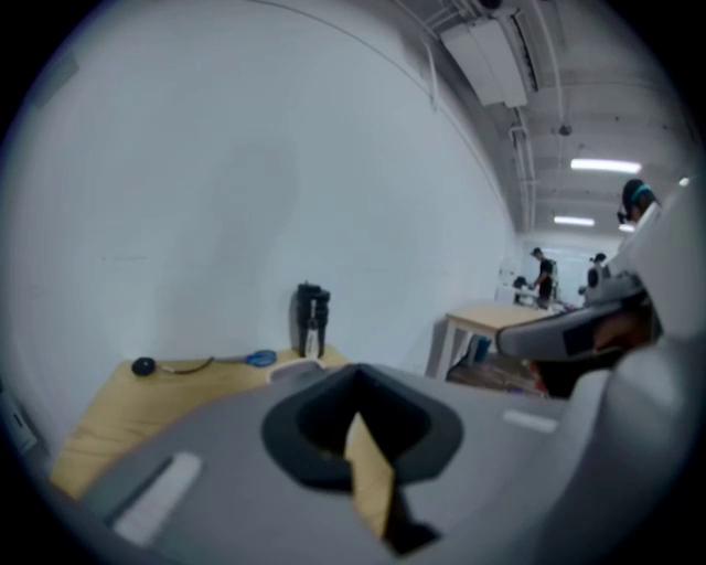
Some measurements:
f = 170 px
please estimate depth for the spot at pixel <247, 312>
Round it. Roughly 14 in.
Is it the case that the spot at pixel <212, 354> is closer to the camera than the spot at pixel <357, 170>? Yes.
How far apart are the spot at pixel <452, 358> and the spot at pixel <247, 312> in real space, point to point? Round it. They're about 61 in apart.
